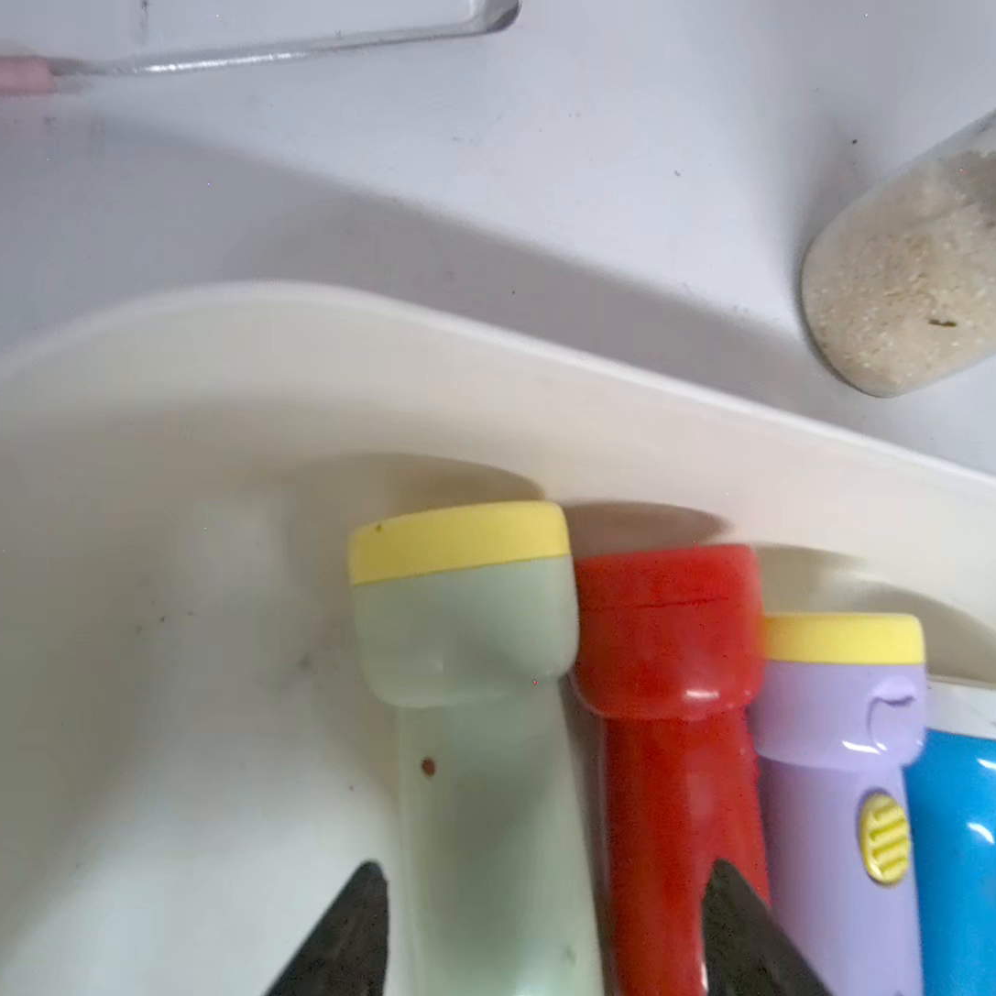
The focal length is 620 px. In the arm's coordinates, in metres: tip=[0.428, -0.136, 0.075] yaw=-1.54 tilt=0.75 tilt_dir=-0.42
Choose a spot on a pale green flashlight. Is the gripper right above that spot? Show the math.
Pale green flashlight: pixel (475, 761)
Spot straight below the gripper: (504, 854)
Error right in the image ≈ -0.007 m
Error up in the image ≈ 0.015 m
Image right, in the arm's axes = (cos(yaw), sin(yaw)) = (cos(-1.54), sin(-1.54)) = (0.031, -1.000)
Image up, in the arm's axes = (-sin(yaw), cos(yaw)) = (1.000, 0.031)
Move = error right × image right + error up × image up = -0.007 × (0.031, -1.000) + 0.015 × (1.000, 0.031) = (0.015, 0.007) m
Target = tip + move = (0.428, -0.136) + (0.015, 0.007) = (0.443, -0.129) m
Length of the move = √(0.015² + 0.007²) = 0.017 m
Lined up (within 0.02 m)? 0.017 < 0.02, so yes
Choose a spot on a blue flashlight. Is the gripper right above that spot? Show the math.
Blue flashlight: pixel (989, 838)
Spot straight below the gripper: (504, 854)
Error right in the image ≈ 0.127 m
Error up in the image ≈ -0.008 m, after correcting for the viewing angle (in raw pixels, the point is above the landing spot)
Image right, in the arm's axes = (cos(yaw), sin(yaw)) = (cos(-1.54), sin(-1.54)) = (0.031, -1.000)
Image up, in the arm's axes = (-sin(yaw), cos(yaw)) = (1.000, 0.031)
Move = error right × image right + error up × image up = 0.127 × (0.031, -1.000) + (-0.008) × (1.000, 0.031) = (-0.004, -0.127) m
Target = tip + move = (0.428, -0.136) + (-0.004, -0.127) = (0.424, -0.263) m
Length of the move = √((-0.004)² + (-0.127)²) = 0.127 m
Lined up (within 0.02 m)? 0.127 ≥ 0.02, so no
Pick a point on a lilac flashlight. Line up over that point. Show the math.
Lilac flashlight: pixel (837, 761)
Spot straight below the gripper: (504, 854)
Error right in the image ≈ 0.076 m
Error up in the image ≈ 0.012 m
Image right, in the arm's axes = (cos(yaw), sin(yaw)) = (cos(-1.54), sin(-1.54)) = (0.031, -1.000)
Image up, in the arm's axes = (-sin(yaw), cos(yaw)) = (1.000, 0.031)
Move = error right × image right + error up × image up = 0.076 × (0.031, -1.000) + 0.012 × (1.000, 0.031) = (0.014, -0.076) m
Target = tip + move = (0.428, -0.136) + (0.014, -0.076) = (0.442, -0.212) m
Length of the move = √(0.014² + (-0.076)²) = 0.077 m
Lined up to begin with (within 0.02 m)? 0.077 ≥ 0.02, so no
